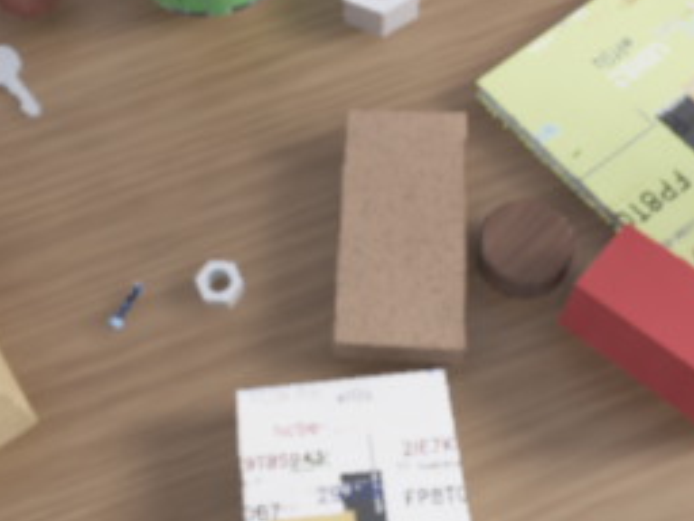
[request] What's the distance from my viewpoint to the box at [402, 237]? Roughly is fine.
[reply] 463 millimeters
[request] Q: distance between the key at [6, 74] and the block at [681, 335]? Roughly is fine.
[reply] 360 millimeters
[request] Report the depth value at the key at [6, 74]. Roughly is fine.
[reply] 525 millimeters
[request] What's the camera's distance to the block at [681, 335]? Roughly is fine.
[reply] 416 millimeters
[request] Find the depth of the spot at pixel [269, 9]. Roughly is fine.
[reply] 542 millimeters
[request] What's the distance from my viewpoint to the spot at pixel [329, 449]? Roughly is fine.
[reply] 419 millimeters
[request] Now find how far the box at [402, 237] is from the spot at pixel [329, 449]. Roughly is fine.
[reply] 104 millimeters
